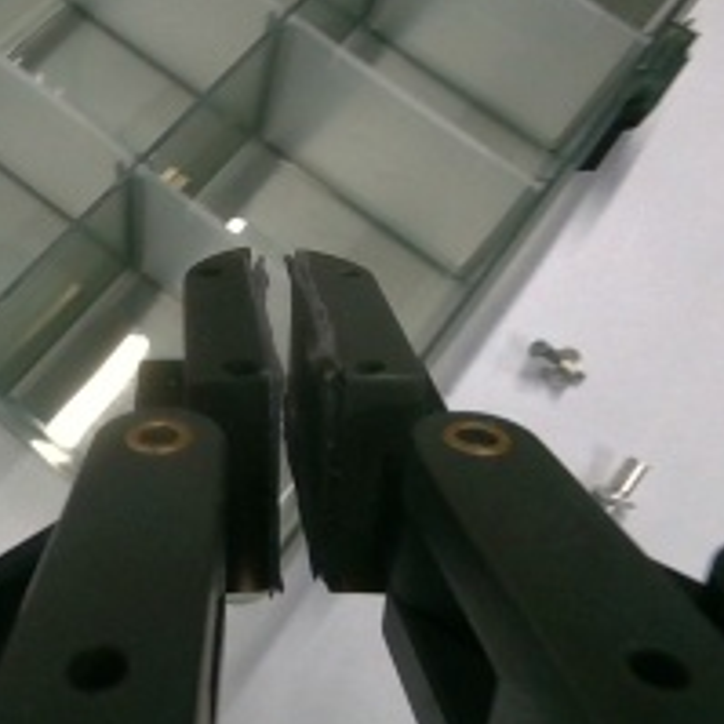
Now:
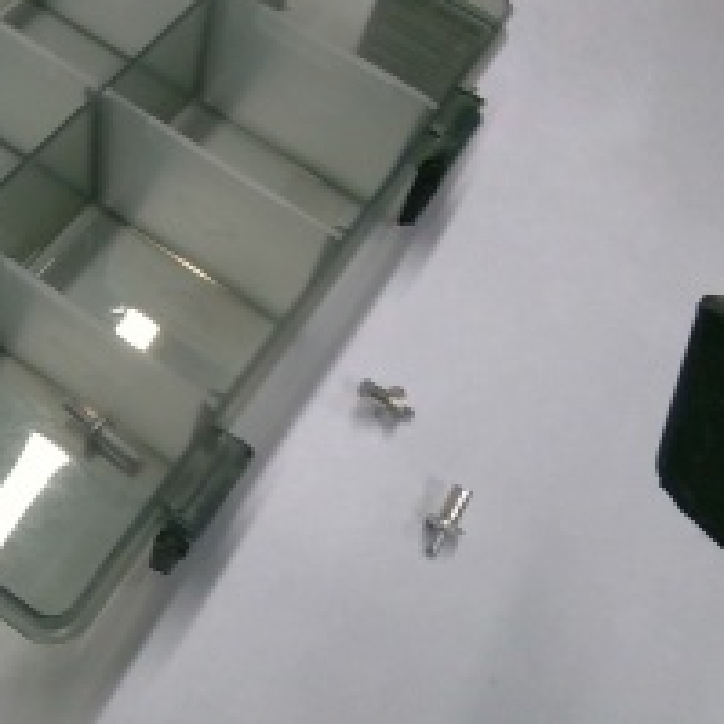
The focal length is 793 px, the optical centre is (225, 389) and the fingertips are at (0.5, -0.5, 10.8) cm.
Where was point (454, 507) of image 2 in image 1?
[626, 480]
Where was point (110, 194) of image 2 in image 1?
[274, 128]
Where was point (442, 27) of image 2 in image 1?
out of view
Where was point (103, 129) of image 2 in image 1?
[280, 58]
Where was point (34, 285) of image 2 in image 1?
[215, 227]
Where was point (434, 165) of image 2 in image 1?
[635, 106]
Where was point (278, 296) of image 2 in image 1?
[452, 246]
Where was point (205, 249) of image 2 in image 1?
[372, 191]
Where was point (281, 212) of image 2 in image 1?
[475, 158]
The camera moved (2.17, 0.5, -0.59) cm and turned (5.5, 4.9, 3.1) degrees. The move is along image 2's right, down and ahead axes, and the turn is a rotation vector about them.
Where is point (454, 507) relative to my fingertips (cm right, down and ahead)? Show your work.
Match in image 1: (626, 480)
Lens distortion: small
With the camera's turn undone = (626, 480) rotated by (-5.5, -4.9, -3.1) degrees = (555, 533)
Shift in x = 555 - 454 = 101 px
Pixels from centre = 555 - 225 = 330 px
Depth = (focal length * move right - pixels from centre * move ahead) / shift = (793 * 2.17 - 330 * (-0.59)) / 101 = (1720.81 - (-194.7)) / 101 = 1915.51 / 101 = 19.0 cm
Right of the camera = (x - centre x) * depth / focal length = (454 - 225) * 19.0 / 793 = 5.5 cm
Down from the camera = (y - centre y) * depth / focal length = (507 - 389) * 19.0 / 793 = 2.8 cm
From the fingertips = (right, down, depth) - fingertips = (5.5, 2.8, 19.0) - (0.5, -0.5, 10.8) = (5.0, 3.3, 8.2) cm
If I closed now, would that point be between the fingertips? no
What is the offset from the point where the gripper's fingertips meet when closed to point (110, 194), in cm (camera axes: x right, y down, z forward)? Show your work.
Match in image 1: (274, 128)
Lens distortion: small
With the camera's turn undone = (274, 128) rotated by (-5.5, -4.9, -3.1) degrees = (194, 210)
Shift in x = 194 - 110 = 84 px
Pixels from centre = 194 - 225 = -31 px
Depth = (focal length * move right - pixels from centre * move ahead) / shift = (793 * 2.17 - (-31) * (-0.59)) / 84 = (1720.81 - 18.29) / 84 = 1702.52 / 84 = 20.3 cm
Right of the camera = (x - centre x) * depth / focal length = (110 - 225) * 20.3 / 793 = -2.9 cm
Down from the camera = (y - centre y) * depth / focal length = (194 - 389) * 20.3 / 793 = -5.0 cm
From the fingertips = (right, down, depth) - fingertips = (-2.9, -5.0, 20.3) - (0.5, -0.5, 10.8) = (-3.4, -4.5, 9.5) cm
If I closed now, would that point be between the fingertips? no
